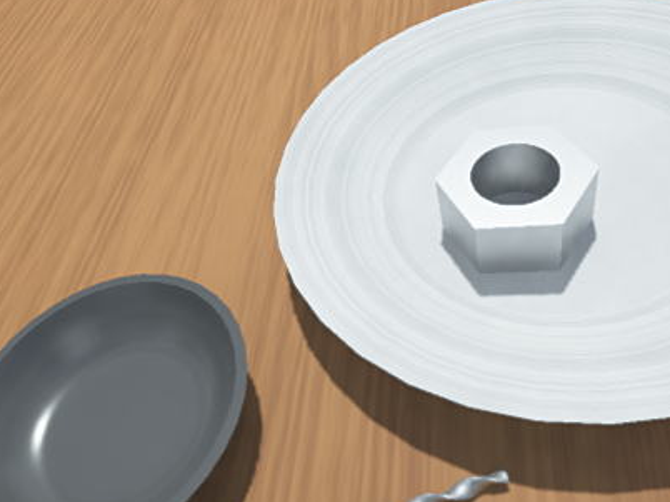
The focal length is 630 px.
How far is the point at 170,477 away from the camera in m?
0.163

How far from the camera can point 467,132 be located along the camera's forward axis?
219 mm

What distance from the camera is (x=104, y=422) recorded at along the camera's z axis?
17.9cm

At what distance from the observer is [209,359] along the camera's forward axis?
0.592ft

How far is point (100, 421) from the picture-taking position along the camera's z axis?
7.08 inches

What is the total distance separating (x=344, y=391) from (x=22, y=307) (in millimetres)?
121

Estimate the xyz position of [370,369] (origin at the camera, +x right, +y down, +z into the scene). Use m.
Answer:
(0.010, 0.033, 0.174)

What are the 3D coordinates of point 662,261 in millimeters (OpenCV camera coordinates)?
(89, 3, 169)

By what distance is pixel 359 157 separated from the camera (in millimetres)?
213

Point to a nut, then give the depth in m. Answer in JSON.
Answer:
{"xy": [517, 170], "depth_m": 0.190}

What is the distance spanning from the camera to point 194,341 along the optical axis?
186 millimetres

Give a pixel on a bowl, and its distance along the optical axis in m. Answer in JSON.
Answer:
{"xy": [97, 416], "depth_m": 0.181}

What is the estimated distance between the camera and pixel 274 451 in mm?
166
